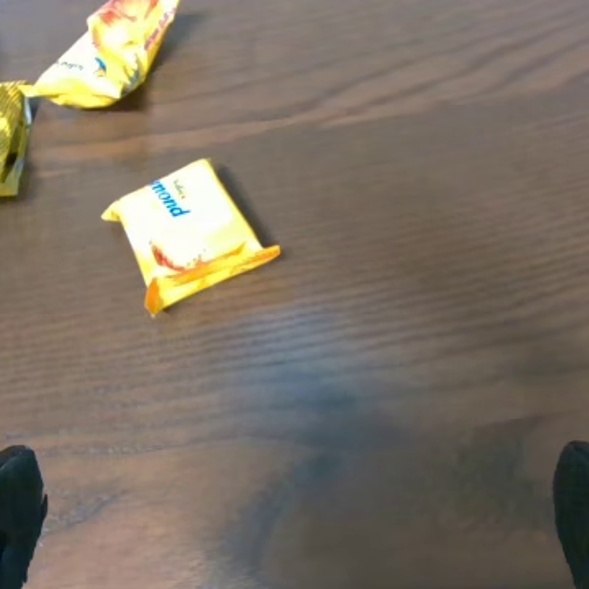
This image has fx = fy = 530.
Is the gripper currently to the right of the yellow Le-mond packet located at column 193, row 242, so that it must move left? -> Yes
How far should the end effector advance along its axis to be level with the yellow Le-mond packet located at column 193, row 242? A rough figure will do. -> 14 cm
